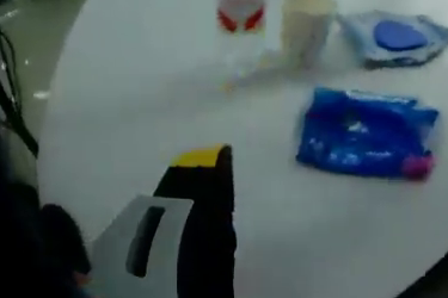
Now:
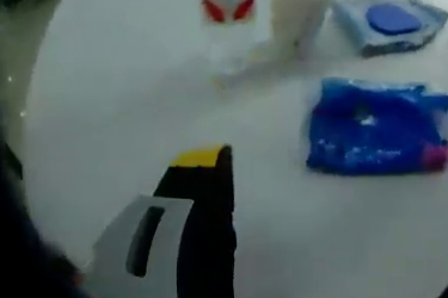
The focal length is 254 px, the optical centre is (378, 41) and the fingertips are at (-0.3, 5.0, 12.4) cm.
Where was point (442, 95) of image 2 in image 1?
[430, 110]
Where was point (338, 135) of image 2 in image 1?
[328, 138]
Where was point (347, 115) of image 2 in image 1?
[336, 121]
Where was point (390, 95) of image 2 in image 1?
[377, 106]
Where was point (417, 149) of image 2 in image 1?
[399, 158]
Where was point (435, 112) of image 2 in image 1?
[421, 125]
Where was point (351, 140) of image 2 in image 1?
[341, 145]
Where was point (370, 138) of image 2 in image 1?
[359, 145]
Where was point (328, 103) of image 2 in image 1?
[319, 109]
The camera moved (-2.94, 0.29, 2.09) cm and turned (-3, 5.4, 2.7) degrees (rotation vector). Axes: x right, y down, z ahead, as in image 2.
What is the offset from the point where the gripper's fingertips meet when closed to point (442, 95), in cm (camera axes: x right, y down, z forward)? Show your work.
Same point in image 1: (430, 110)
Lens distortion: small
With the camera's turn undone = (430, 110) rotated by (3, -5.4, -2.7) degrees = (408, 93)
Disparity in x = 408 - 442 = -34 px
Pixels from centre = 408 - 378 = 30 px
Depth = (focal length * move right - pixels from centre * move ahead) / disparity = (254 * (-2.94) - 30 * 2.09) / (-34) = (-746.76 - 62.7) / (-34) = -809.46 / (-34) = 23.8 cm
Right of the camera: about 6.3 cm
Down from the camera: about 5.3 cm
From the fingertips = (right, down, depth) - fingertips = (6.3, 5.3, 23.8) - (-0.3, 5.0, 12.4) = (6.6, 0.3, 11.4) cm
Would the fingertips close on that exact spot? no
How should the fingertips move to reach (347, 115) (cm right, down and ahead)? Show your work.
Same point in image 1: (336, 121)
Lens distortion: small
With the camera's turn undone = (336, 121) rotated by (3, -5.4, -2.7) degrees = (315, 110)
Disparity in x = 315 - 347 = -32 px
Pixels from centre = 315 - 378 = -63 px
Depth = (focal length * move right - pixels from centre * move ahead) / disparity = (254 * (-2.94) - (-63) * 2.09) / (-32) = (-746.76 - (-131.67)) / (-32) = -615.09 / (-32) = 19.2 cm
Right of the camera: about -2.4 cm
Down from the camera: about 5.8 cm
From the fingertips = (right, down, depth) - fingertips = (-2.4, 5.8, 19.2) - (-0.3, 5.0, 12.4) = (-2.1, 0.8, 6.8) cm
Would the fingertips close on that exact spot? no
